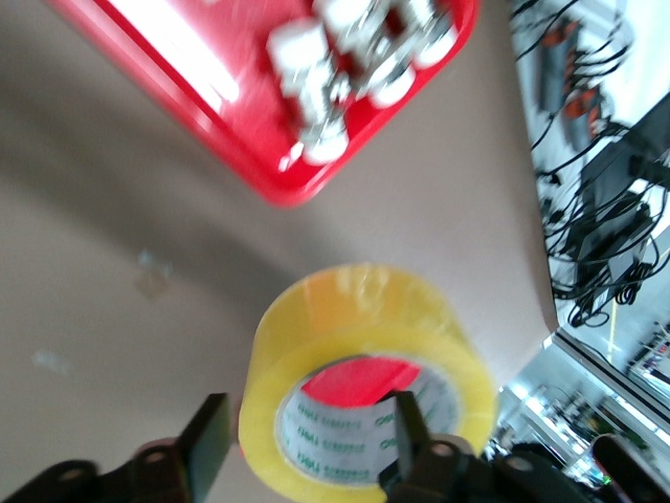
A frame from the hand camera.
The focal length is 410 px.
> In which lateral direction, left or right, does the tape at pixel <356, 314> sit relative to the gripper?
right
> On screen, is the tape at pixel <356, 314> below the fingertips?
no
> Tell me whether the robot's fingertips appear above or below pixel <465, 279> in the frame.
below
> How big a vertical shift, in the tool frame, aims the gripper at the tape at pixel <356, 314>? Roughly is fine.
up: 4 cm
